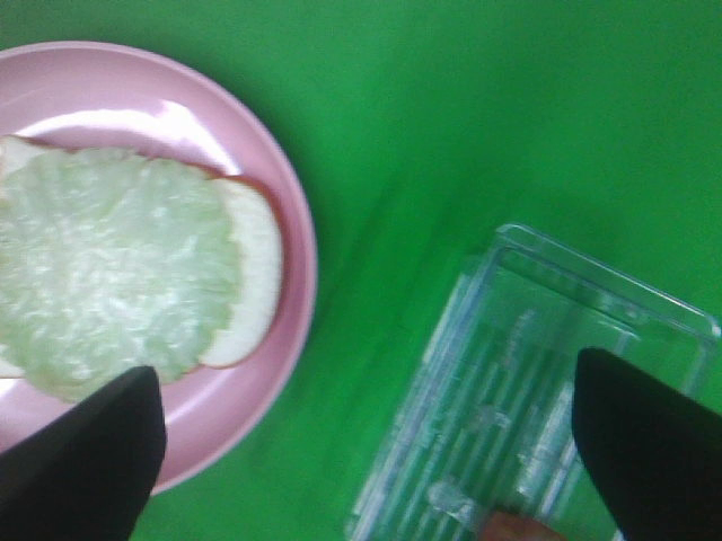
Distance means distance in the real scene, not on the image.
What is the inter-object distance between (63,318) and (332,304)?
0.427 feet

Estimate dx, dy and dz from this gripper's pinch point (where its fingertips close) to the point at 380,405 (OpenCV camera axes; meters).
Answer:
(0.011, 0.056, 0.198)

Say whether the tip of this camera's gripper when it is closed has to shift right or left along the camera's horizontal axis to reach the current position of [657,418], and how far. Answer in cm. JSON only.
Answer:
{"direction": "right", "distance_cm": 4.6}

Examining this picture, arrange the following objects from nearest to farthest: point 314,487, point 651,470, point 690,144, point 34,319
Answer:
point 651,470 < point 34,319 < point 314,487 < point 690,144

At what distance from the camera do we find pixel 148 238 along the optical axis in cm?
26.5

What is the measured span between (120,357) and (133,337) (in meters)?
0.012

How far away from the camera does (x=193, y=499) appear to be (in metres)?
0.303

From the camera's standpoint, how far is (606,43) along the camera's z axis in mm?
332

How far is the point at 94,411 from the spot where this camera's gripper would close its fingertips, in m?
0.052

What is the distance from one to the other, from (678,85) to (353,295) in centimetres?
23.2

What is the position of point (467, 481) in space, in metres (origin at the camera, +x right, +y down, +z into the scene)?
(0.061, 0.134, 0.328)

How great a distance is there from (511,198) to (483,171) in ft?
0.076

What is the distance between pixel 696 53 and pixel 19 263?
386 millimetres

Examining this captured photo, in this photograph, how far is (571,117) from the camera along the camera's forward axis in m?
0.330

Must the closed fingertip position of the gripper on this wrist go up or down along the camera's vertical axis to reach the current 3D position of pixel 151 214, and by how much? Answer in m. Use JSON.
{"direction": "up", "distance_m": 0.048}

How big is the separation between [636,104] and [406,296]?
0.179 m

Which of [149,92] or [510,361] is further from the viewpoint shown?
[510,361]

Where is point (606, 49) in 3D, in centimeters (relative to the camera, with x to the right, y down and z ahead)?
(14.3, -11.8, 33.2)

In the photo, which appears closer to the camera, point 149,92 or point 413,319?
point 149,92

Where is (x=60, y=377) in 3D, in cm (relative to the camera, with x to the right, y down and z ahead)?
(-14.0, 5.9, 26.4)

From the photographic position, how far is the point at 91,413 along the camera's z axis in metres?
0.096

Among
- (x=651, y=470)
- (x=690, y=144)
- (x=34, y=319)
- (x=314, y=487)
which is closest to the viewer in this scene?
(x=651, y=470)

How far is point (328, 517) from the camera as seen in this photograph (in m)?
0.316

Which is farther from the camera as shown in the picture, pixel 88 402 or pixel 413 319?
pixel 413 319

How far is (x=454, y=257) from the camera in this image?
1.055ft

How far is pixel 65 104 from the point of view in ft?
0.884

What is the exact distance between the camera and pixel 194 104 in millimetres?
270
